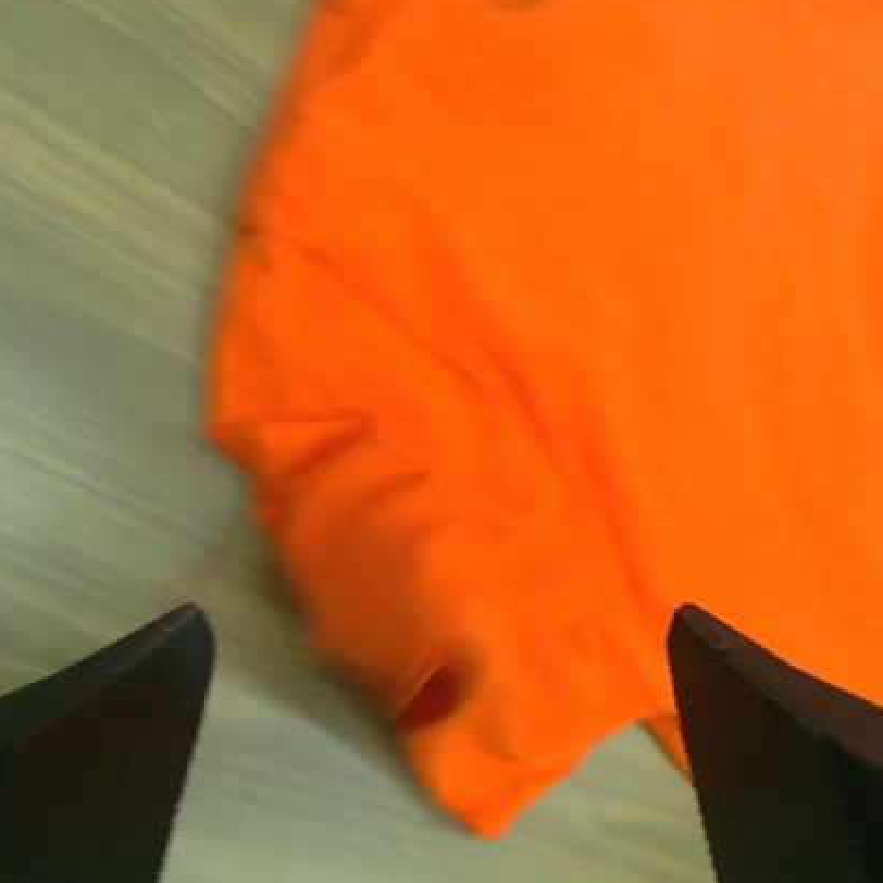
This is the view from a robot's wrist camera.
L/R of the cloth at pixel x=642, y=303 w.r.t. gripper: Right
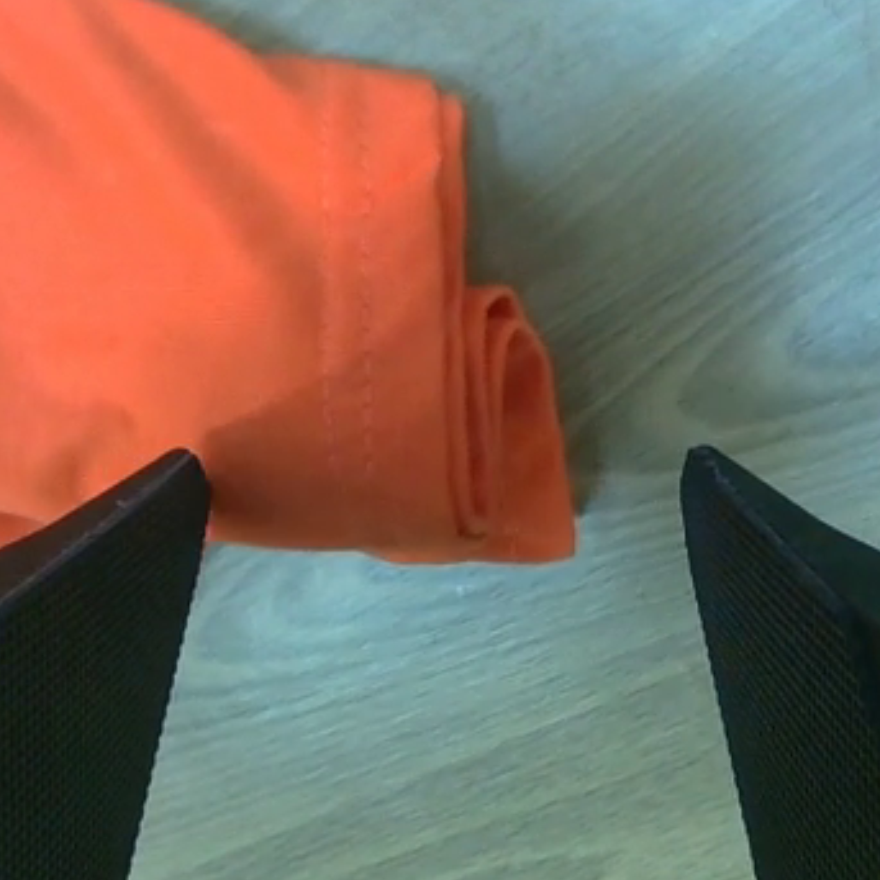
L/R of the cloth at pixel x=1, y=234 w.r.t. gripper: Left
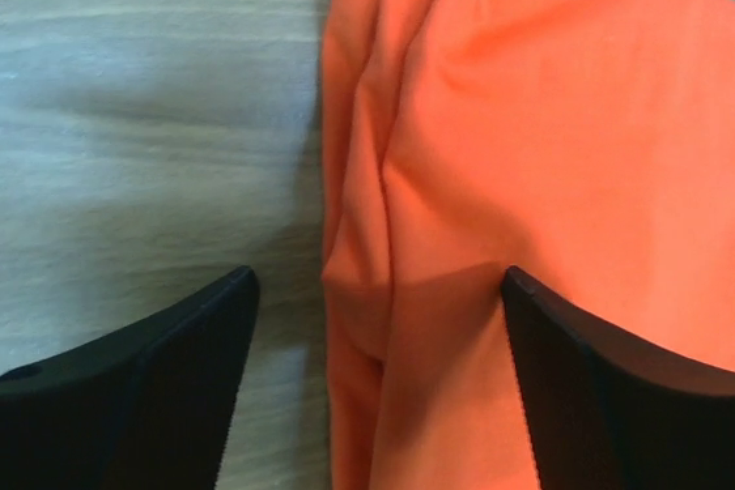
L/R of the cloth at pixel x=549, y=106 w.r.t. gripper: Right
